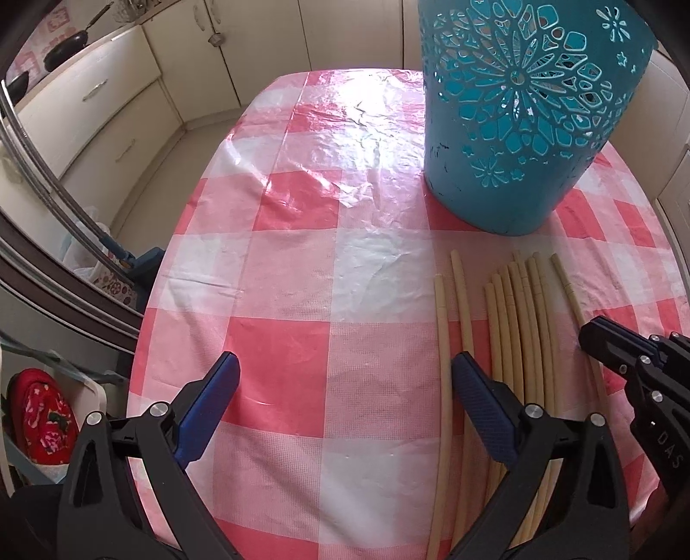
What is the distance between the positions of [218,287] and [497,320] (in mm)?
155

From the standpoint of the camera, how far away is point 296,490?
91mm

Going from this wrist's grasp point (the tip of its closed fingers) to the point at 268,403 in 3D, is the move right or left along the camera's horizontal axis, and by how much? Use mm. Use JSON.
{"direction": "left", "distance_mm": 35}

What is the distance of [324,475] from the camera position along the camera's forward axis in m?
0.094

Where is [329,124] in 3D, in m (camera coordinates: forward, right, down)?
(0.211, -0.013, -0.141)

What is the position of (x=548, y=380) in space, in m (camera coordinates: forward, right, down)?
(0.101, 0.108, 0.053)

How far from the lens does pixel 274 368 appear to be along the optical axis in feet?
0.396

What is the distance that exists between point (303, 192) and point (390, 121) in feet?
0.378

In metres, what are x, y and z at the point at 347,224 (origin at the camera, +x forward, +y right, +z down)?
(0.157, 0.003, -0.034)

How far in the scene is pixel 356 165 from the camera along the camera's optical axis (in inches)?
7.17

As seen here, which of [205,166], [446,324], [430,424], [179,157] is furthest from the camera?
[179,157]

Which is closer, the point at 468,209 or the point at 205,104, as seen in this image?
the point at 468,209

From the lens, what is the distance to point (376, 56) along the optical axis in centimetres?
75.5

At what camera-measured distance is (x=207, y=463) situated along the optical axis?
96 millimetres

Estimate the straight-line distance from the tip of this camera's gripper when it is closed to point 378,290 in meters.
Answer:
0.035

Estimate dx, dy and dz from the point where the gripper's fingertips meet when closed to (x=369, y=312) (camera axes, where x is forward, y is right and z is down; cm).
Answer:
(0.0, 1.3, -1.8)

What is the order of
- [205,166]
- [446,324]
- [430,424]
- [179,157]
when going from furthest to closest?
[179,157]
[205,166]
[446,324]
[430,424]

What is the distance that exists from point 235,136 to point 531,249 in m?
0.267

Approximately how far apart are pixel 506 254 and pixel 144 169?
135.6cm

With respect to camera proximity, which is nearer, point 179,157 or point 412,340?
point 412,340

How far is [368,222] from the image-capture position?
6.17 inches

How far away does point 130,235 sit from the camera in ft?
2.643

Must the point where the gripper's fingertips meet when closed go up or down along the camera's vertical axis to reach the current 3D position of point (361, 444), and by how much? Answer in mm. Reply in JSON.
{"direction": "down", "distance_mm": 38}

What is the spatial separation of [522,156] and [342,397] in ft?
0.453

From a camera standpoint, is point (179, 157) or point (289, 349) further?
point (179, 157)

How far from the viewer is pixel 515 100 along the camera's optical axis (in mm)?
70

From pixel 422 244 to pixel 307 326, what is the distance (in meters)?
0.079
